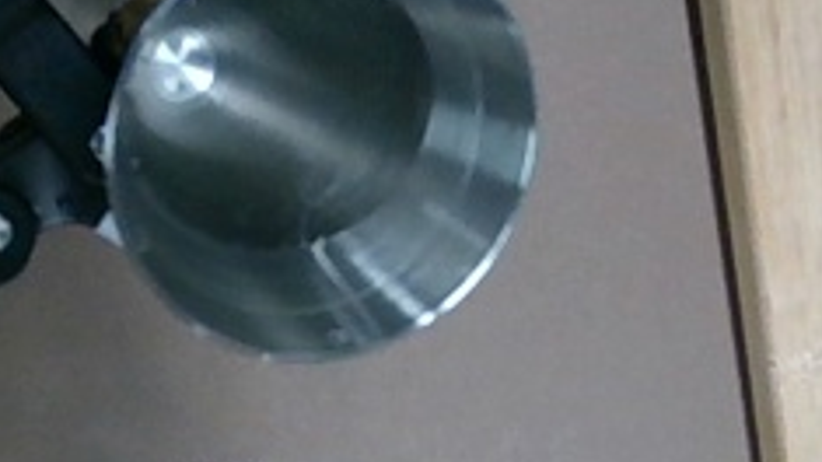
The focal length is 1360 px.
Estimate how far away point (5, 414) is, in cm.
30.5
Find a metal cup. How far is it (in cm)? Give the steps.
Position in the image: (323, 110)
Endpoints: (128, 56), (514, 210)
Span in pixels = sqrt((514 - 128)^2 + (210 - 56)^2) = 416 px
Real span ≈ 4.7 cm
Depth = focal length * real span / span in pixels = 1360 * 4.7 / 416 = 15.4 cm
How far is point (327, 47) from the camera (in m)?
0.157
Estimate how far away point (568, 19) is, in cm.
29.7
